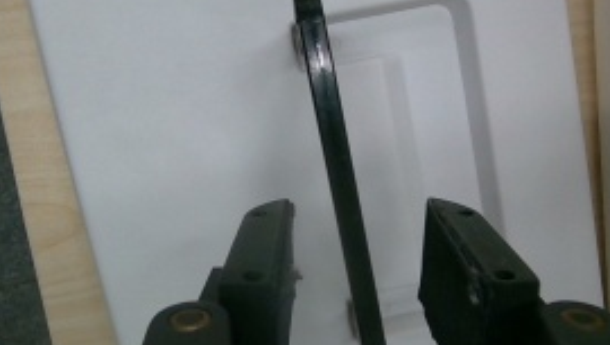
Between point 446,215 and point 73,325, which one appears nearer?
point 446,215

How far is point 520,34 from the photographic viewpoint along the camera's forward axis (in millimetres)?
166

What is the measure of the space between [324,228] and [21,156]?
0.393 ft

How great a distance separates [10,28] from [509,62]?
17.9 centimetres

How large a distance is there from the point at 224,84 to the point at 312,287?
0.244 feet

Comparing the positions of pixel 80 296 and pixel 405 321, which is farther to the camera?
pixel 80 296

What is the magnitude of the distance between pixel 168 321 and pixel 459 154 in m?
0.126

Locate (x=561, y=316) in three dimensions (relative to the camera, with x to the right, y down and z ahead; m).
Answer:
(0.038, 0.021, 0.070)

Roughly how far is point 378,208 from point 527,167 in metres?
0.054

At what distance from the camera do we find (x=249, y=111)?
0.163m

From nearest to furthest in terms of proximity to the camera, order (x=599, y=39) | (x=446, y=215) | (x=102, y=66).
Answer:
1. (x=446, y=215)
2. (x=102, y=66)
3. (x=599, y=39)

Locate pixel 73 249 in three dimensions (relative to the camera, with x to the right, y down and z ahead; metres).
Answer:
(-0.091, 0.030, 0.192)

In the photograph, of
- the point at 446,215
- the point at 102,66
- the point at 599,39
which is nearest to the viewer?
the point at 446,215

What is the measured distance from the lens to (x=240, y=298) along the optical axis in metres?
0.074

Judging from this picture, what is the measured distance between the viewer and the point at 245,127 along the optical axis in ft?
0.537

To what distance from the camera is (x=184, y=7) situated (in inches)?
6.32

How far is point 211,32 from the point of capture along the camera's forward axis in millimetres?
161

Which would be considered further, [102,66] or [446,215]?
[102,66]

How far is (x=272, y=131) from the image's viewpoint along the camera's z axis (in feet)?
0.539

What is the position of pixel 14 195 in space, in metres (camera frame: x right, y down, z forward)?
(-0.476, 0.038, 0.807)

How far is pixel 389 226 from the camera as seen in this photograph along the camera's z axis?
17.0cm

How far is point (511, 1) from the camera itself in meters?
0.165

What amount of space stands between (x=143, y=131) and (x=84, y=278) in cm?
7.1
